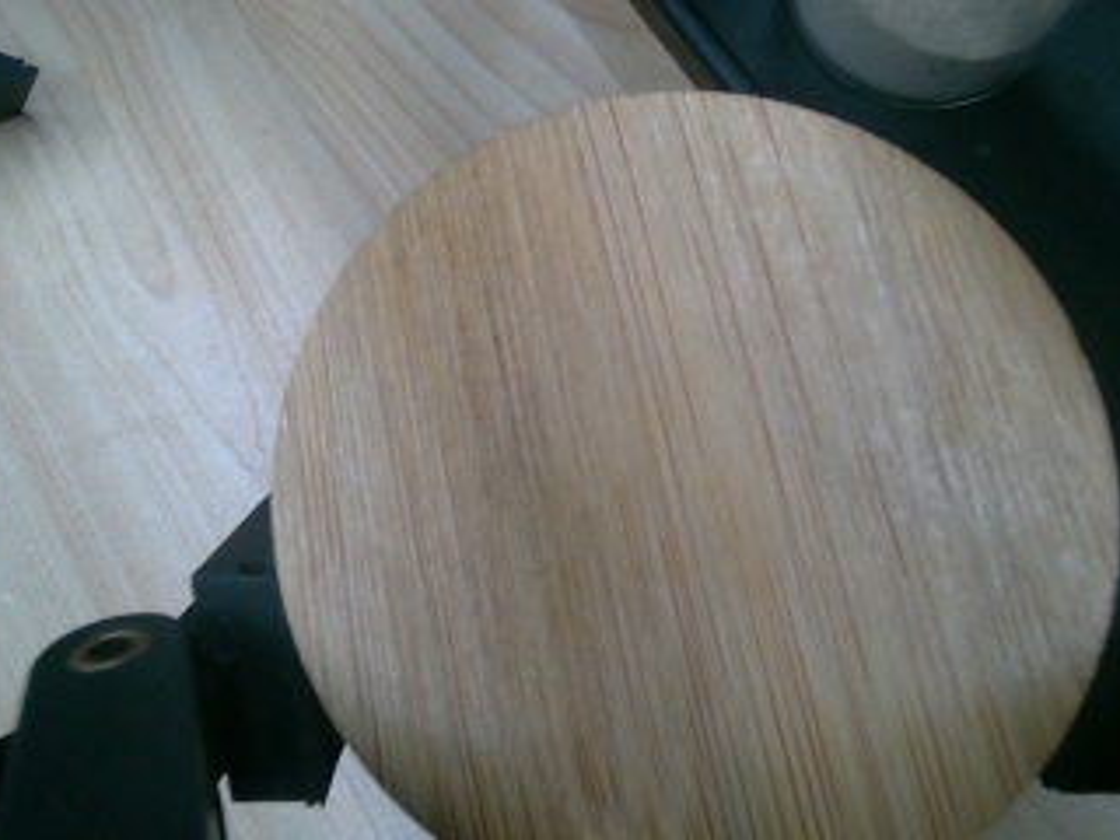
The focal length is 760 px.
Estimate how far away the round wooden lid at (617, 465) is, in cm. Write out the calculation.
Real size ≈ 6.2 cm
Endpoints: (278, 465), (1114, 465)
Size in the image = 1114 - 278 = 836 px
Depth = focal length × real size / size in the image = 760 × 6.2 / 836 = 5.6 cm
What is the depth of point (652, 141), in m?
0.06
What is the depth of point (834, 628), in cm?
5.4
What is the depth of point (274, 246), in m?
0.17
